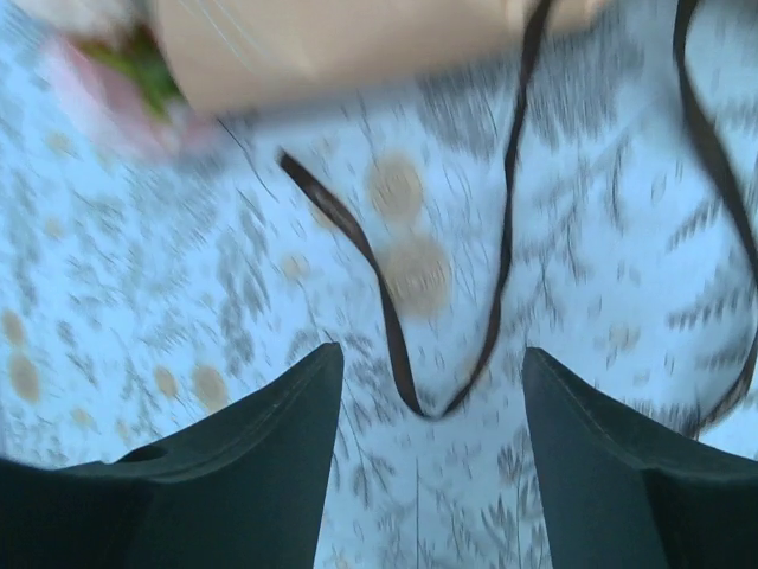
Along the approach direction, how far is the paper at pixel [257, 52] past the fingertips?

The remaining forward travel before the fingers are even with the paper at pixel [257, 52] is 8.1 cm.

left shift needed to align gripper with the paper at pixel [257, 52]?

Yep

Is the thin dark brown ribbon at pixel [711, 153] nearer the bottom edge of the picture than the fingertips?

Nope.

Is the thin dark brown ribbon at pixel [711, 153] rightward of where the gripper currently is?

Yep

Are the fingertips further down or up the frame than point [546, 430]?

In the frame, the fingertips appear further up.

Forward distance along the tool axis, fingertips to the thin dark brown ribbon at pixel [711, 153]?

Counting only the direction the gripper points, the thin dark brown ribbon at pixel [711, 153] is ahead of the jaw tips by 6.9 cm.

